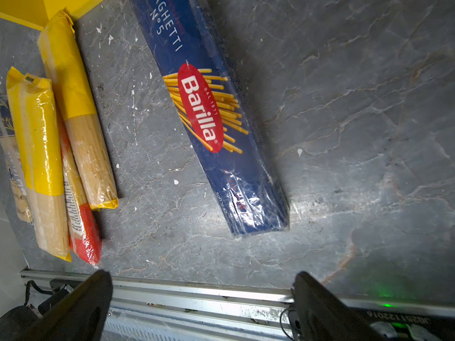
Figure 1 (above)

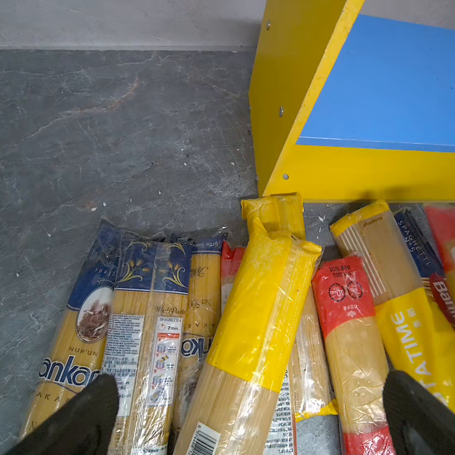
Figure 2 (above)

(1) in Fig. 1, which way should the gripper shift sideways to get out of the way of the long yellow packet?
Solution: right
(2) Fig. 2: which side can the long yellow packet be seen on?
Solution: right
